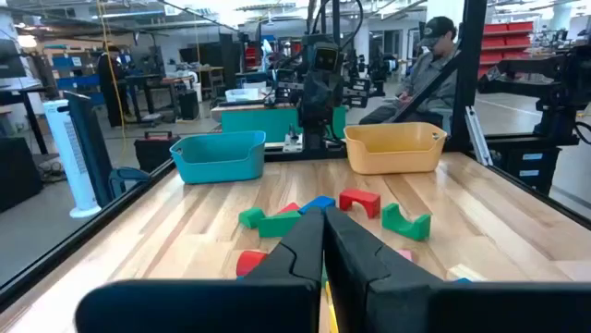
- how far forward must the claw go to be level with the blue block at (323, 199)
Reply in plain English.
- 34.2 cm or so.
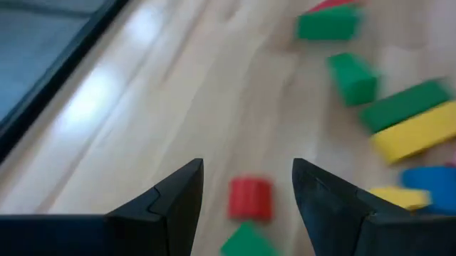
- how far forward must the claw go to be level with the green bar block at (355, 77)
Reply in plain English.
- 11.6 cm or so.
